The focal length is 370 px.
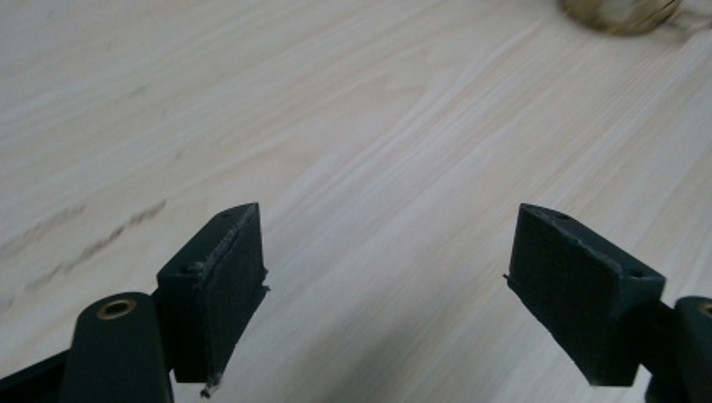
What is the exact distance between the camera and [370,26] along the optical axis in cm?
24.3

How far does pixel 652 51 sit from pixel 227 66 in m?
0.27

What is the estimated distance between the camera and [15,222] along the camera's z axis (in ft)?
0.54

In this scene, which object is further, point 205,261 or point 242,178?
point 242,178

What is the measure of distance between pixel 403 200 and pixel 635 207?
0.11m

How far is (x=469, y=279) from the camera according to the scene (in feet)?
0.50

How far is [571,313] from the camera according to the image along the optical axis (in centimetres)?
7.8

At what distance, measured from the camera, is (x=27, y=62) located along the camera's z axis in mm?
220

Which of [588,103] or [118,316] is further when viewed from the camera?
[588,103]

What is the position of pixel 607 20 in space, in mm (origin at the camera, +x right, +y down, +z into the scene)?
(163, -118, 235)

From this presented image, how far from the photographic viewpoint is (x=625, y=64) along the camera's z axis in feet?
0.74

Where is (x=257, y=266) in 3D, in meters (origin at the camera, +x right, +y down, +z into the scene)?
(-0.026, 0.017, 0.097)

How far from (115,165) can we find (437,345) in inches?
6.79

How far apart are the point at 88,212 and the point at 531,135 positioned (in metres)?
0.22

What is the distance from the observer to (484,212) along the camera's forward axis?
6.62 inches

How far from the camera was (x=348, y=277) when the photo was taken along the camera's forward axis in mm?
151

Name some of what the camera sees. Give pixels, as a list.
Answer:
- glass [620, 14]

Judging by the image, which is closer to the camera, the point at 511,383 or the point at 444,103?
the point at 511,383
